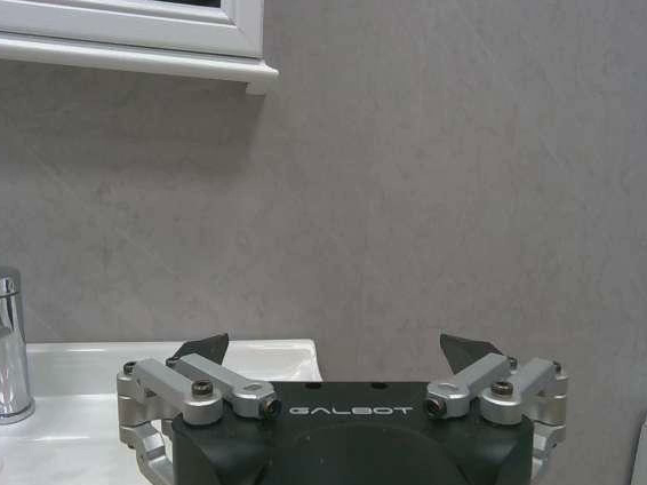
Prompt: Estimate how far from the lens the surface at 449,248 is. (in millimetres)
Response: 732mm.

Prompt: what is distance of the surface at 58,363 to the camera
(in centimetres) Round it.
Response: 59cm.

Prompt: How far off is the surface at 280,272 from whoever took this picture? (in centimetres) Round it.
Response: 67cm.

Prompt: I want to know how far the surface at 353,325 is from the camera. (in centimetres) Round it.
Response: 72cm.

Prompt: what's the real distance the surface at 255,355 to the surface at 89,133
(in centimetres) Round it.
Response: 38cm.

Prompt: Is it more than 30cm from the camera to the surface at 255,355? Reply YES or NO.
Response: YES.

